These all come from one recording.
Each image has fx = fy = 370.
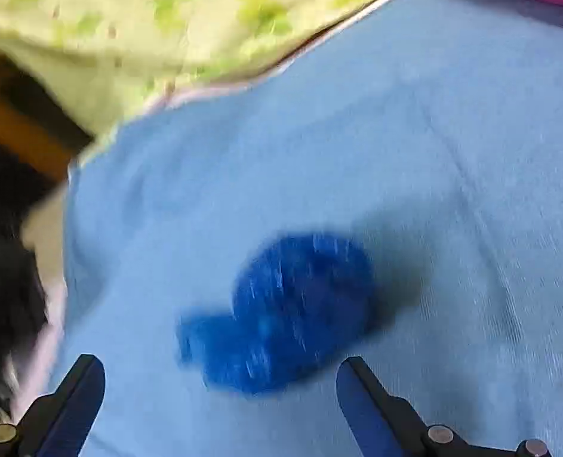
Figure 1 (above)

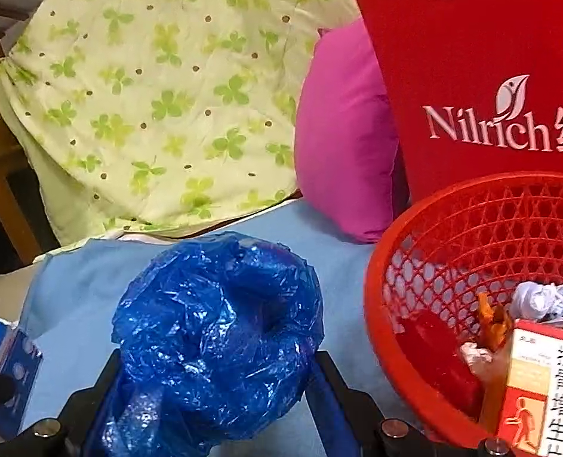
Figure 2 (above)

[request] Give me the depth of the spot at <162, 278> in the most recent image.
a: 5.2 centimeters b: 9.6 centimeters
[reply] b
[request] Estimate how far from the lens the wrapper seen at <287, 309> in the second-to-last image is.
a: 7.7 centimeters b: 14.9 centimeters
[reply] b
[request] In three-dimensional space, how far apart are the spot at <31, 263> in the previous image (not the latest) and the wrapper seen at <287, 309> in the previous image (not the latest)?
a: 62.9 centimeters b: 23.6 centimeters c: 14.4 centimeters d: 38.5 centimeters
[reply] a
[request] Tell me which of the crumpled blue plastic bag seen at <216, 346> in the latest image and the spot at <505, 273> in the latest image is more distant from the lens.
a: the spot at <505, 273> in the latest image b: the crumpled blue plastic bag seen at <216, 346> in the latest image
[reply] a
